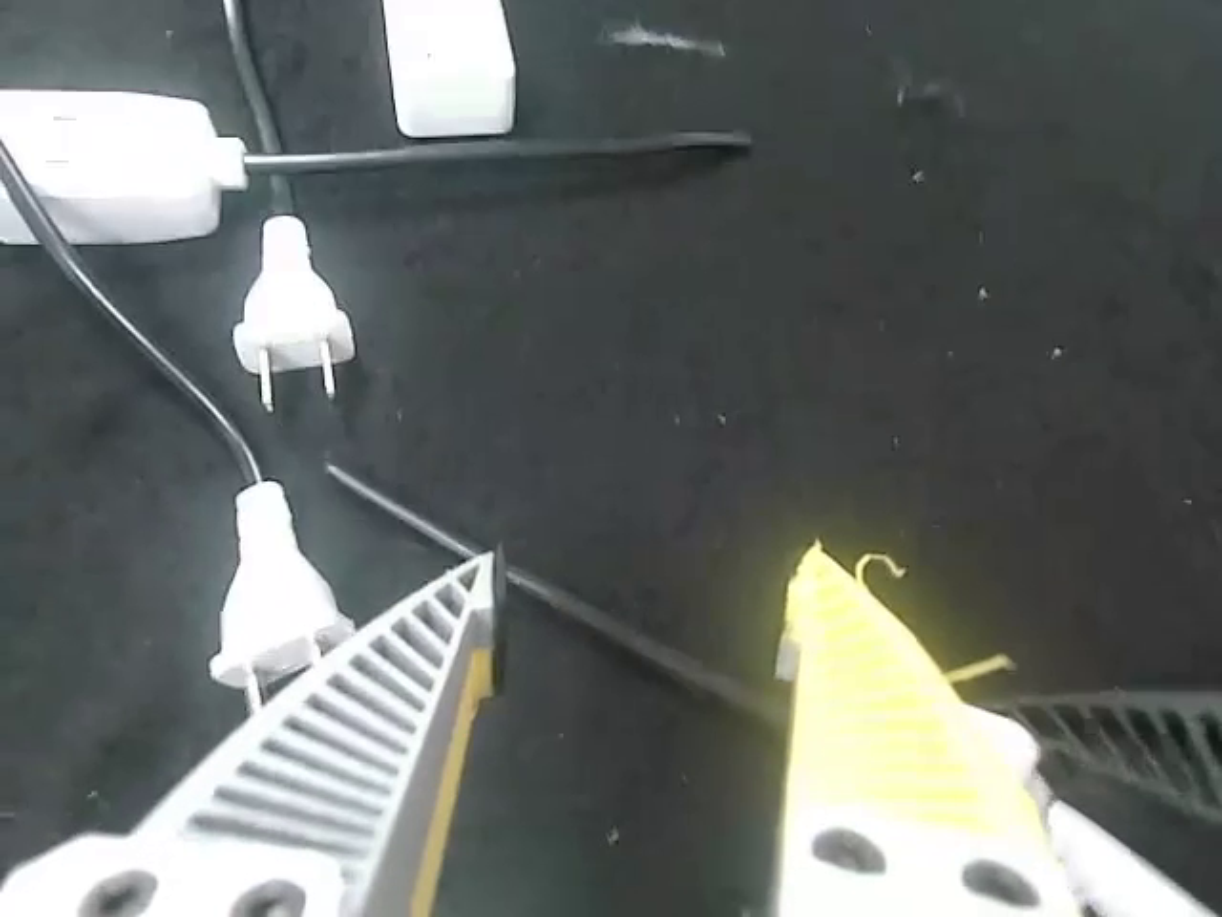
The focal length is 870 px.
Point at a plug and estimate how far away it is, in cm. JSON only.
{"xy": [294, 325], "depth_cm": 18.5}
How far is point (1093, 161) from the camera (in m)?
0.252
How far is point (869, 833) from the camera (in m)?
0.072
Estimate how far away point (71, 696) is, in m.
0.161
